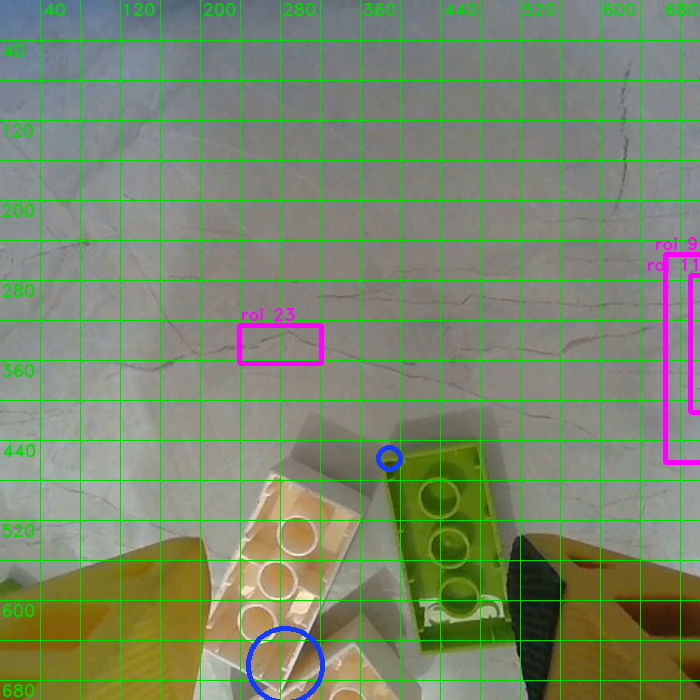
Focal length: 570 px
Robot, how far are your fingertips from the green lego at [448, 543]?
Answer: 3.8 inches.
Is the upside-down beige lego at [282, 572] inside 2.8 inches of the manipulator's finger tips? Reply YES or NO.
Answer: NO.
